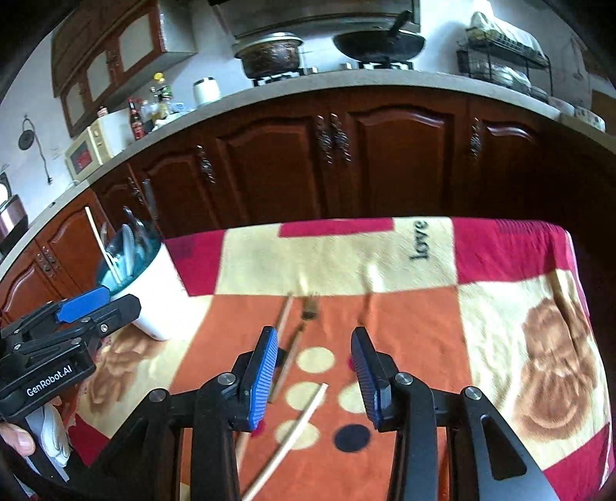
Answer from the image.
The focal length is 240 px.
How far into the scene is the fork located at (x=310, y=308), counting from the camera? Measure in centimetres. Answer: 29.5 centimetres
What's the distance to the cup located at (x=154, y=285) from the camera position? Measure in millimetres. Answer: 245 millimetres
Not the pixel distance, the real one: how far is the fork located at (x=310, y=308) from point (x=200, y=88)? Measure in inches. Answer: 35.4 inches
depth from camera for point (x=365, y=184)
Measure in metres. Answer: 0.670 metres
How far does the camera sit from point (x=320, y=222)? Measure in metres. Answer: 0.333 metres
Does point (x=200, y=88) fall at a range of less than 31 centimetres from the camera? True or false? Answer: False
